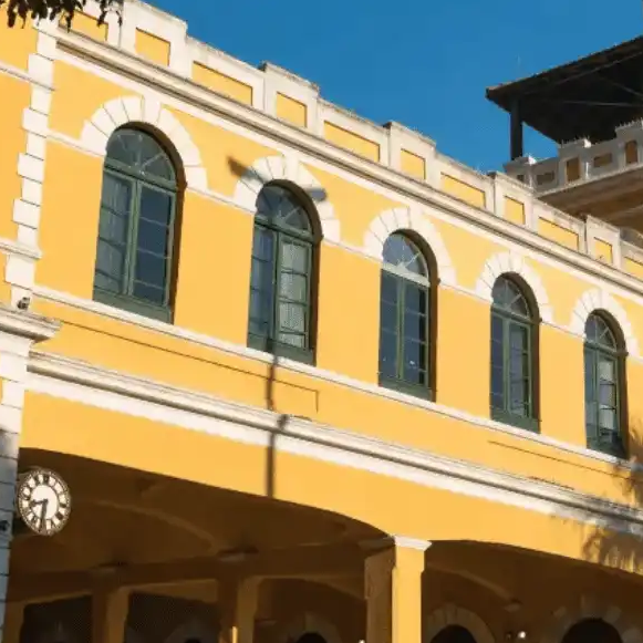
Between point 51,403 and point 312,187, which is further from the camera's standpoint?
point 312,187

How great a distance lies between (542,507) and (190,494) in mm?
4677

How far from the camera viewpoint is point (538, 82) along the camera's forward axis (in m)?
22.0

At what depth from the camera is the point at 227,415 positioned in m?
13.0

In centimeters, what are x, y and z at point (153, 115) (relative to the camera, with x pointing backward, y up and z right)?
(-1351, 207, -170)

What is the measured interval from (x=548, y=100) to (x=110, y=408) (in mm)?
12788

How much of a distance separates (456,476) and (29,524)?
5.62m

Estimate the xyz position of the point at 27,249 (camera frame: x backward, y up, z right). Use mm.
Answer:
(-11160, 602, -2465)

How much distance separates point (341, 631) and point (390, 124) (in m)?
8.00

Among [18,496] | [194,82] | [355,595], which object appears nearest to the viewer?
[18,496]

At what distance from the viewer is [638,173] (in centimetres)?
2051

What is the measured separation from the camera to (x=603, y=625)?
19.0 m

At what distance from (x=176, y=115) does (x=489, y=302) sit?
501 centimetres

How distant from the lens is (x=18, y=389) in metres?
10.8

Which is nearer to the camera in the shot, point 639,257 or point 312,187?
point 312,187

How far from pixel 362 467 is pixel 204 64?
4.60m

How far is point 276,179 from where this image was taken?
14626 millimetres

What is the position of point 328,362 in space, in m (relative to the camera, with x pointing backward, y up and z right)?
(-14.59, -0.45, 0.07)

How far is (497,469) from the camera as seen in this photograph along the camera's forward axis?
15792 mm

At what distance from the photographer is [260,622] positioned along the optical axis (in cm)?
2088

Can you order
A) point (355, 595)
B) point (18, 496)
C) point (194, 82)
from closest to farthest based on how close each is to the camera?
point (18, 496), point (194, 82), point (355, 595)

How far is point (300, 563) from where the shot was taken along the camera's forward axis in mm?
15834
